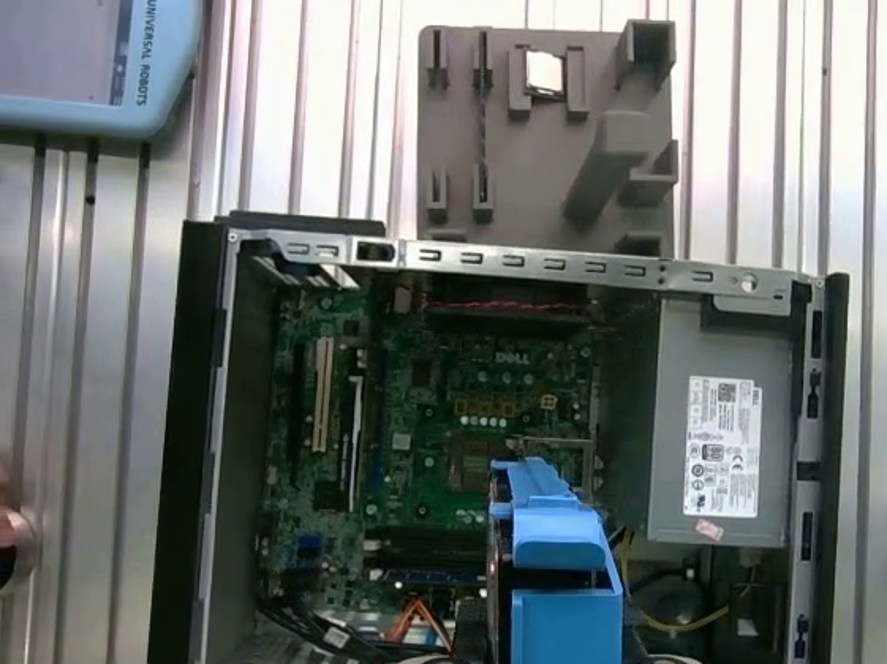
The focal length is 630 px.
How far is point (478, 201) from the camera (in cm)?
47.9
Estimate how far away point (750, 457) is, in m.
0.352
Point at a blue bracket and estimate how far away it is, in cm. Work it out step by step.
Pixel: (563, 628)
Edge pixels: (513, 601), (622, 591)
Apparent size = √((622 - 513)² + (601 - 591)²) = 109 px
Physical size ≈ 2.1 cm
Distance from the camera = focal length × physical size / apparent size = 630 × 2.1 / 109 = 12.1 cm
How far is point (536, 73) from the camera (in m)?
0.499
